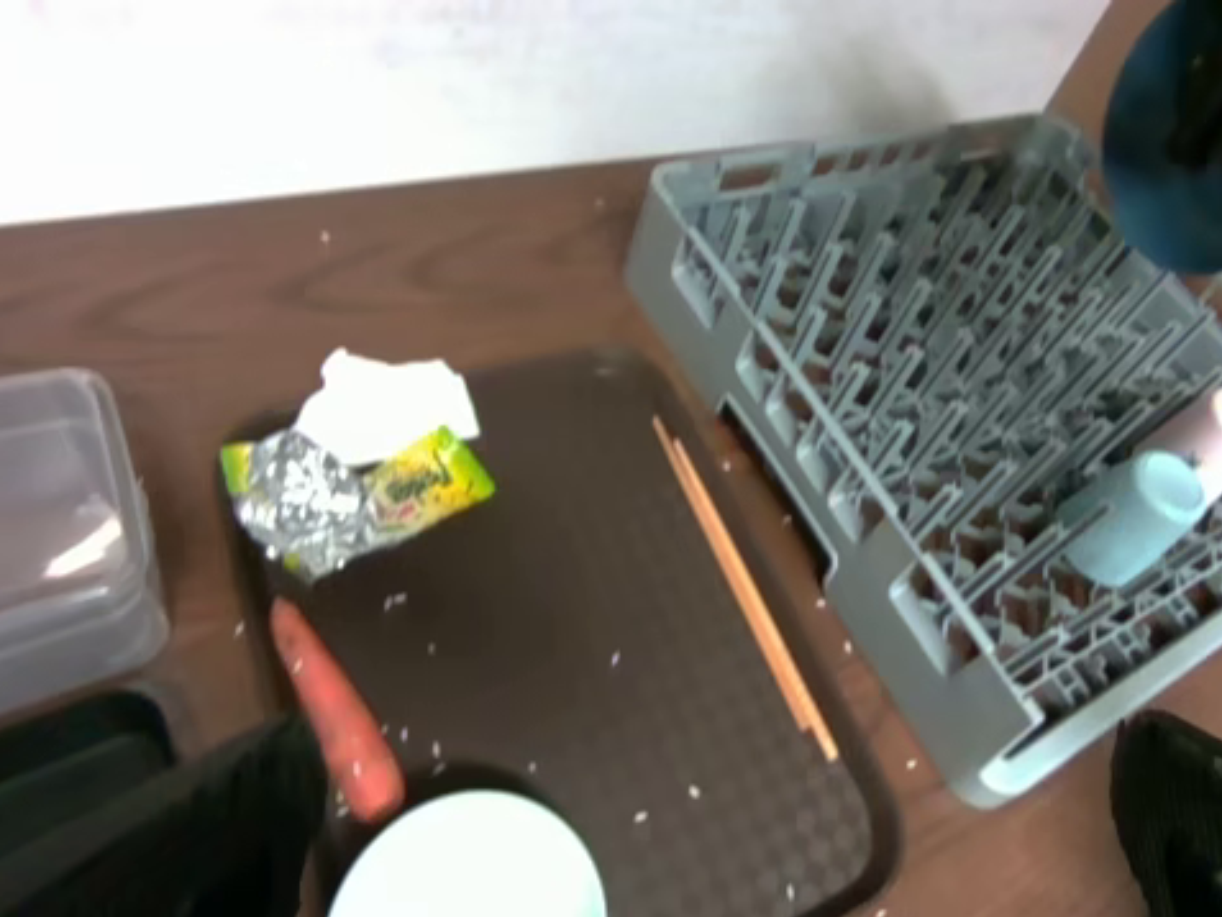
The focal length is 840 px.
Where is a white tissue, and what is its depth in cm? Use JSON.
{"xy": [382, 405], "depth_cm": 52.5}
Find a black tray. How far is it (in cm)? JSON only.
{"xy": [570, 577], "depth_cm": 52.1}
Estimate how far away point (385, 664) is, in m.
0.461
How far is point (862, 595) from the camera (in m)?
0.533
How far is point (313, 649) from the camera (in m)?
0.437
